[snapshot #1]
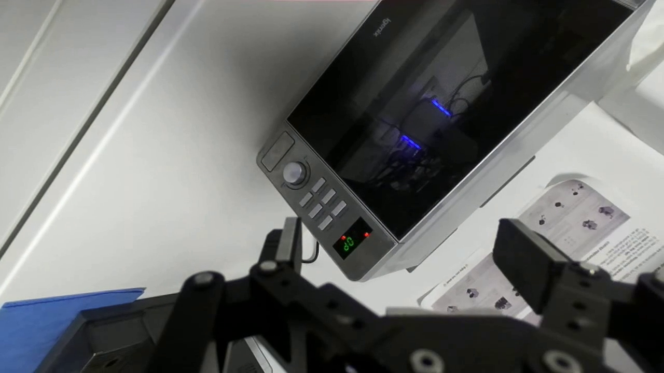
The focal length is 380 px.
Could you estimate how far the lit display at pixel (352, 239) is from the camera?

17.5 inches

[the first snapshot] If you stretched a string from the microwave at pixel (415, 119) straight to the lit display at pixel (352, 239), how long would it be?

6.2 inches

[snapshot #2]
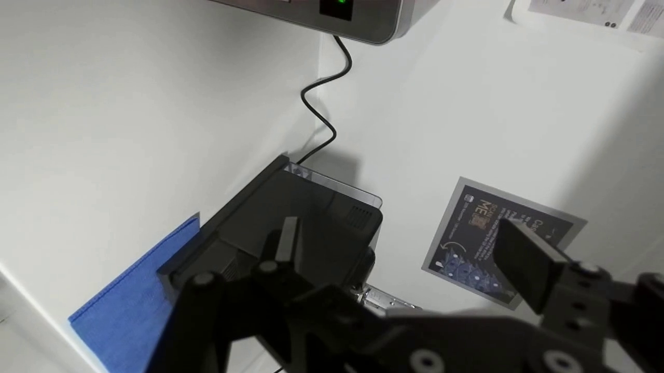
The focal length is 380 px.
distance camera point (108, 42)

13.2 inches

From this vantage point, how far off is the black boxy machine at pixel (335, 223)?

26.5 inches

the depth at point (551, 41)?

22.1 inches

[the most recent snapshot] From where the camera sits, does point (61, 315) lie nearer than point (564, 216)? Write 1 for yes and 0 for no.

1

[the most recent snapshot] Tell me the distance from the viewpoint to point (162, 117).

16.8 inches

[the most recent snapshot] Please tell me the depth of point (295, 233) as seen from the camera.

5.5 inches

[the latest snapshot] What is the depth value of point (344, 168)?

36.0 inches

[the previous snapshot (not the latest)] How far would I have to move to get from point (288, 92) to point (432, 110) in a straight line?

7.8 inches

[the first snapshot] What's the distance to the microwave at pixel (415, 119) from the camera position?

17.4 inches

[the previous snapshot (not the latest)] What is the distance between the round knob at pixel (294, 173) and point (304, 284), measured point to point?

15.0 inches

